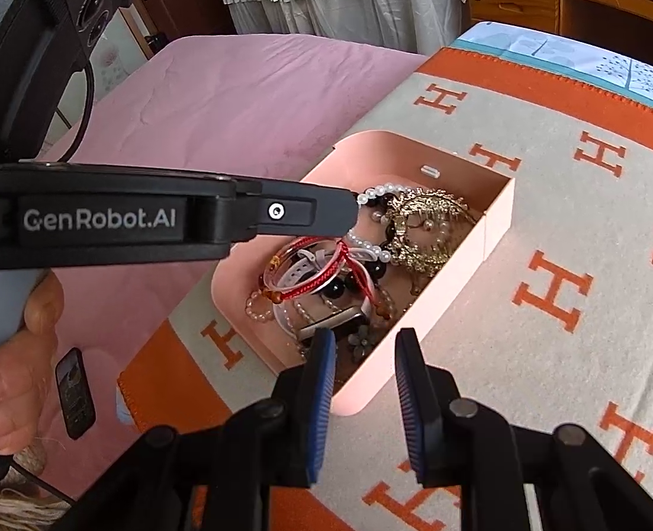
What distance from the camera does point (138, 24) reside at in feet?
6.992

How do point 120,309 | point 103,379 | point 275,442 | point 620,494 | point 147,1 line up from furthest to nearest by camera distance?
point 147,1 > point 120,309 > point 103,379 > point 275,442 > point 620,494

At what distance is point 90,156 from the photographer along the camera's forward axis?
0.978 metres

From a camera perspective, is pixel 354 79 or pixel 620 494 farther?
pixel 354 79

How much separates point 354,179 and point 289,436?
23.8 centimetres

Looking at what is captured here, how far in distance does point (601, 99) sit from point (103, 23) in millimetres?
415

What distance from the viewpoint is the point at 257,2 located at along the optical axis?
5.125 ft

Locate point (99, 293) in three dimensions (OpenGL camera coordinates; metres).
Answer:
(-0.413, -0.055, -0.564)

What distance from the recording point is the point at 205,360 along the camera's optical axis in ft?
0.850

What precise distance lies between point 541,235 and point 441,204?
0.250 feet

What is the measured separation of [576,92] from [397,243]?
0.272 m

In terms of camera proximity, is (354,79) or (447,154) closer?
(447,154)

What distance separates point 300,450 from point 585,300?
0.666 ft

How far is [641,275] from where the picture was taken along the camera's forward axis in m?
0.175

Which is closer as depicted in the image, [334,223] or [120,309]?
[334,223]

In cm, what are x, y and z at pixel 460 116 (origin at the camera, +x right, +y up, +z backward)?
(12.8, 14.3, -31.1)

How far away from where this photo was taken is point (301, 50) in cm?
80.8

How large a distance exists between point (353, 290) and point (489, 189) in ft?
0.368

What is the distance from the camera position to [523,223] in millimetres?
229

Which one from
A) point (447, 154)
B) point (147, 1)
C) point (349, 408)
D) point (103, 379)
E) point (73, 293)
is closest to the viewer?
point (349, 408)

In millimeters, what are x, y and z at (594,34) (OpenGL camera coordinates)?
(837, 732, -736)

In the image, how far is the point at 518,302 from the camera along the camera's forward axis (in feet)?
0.664

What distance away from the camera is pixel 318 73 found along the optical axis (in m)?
0.703
